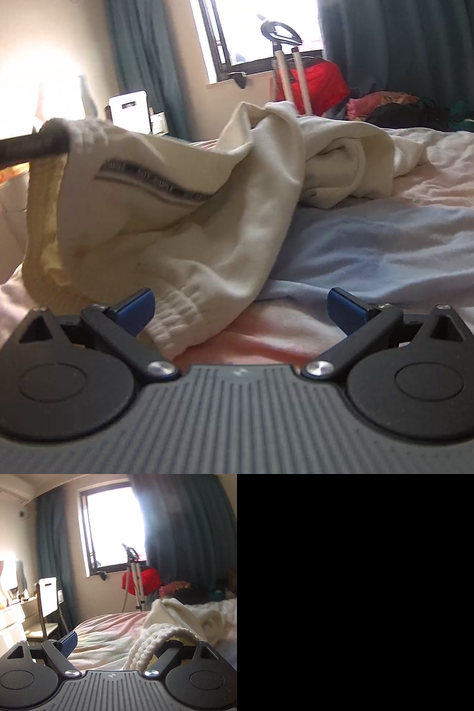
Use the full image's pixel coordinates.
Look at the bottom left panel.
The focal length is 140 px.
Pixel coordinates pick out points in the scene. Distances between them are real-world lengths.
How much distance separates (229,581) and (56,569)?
2.43m

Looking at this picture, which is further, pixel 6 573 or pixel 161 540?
pixel 161 540

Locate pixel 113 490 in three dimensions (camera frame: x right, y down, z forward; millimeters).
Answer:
(-61, -1579, 1672)

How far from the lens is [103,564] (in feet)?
6.27

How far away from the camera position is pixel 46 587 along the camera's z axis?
1197 millimetres

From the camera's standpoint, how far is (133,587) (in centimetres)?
135.9

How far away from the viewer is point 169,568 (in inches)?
60.44

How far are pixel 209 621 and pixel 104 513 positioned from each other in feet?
6.41

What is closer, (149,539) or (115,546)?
(149,539)

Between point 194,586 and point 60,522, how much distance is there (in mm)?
1932

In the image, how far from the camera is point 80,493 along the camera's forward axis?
1.72 metres

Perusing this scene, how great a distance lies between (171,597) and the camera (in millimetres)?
1209

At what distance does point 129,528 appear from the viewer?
1.74 meters

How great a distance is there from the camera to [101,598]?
180.5cm

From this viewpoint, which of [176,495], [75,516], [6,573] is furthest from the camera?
[75,516]

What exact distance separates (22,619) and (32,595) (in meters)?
0.56

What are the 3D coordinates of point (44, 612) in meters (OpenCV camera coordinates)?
(-0.709, 0.184, 1.153)

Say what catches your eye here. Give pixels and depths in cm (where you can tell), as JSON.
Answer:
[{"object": "white chair", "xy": [48, 598], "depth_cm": 124.7}, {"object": "red bag", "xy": [147, 579], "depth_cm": 135.1}, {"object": "window", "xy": [111, 528]}]
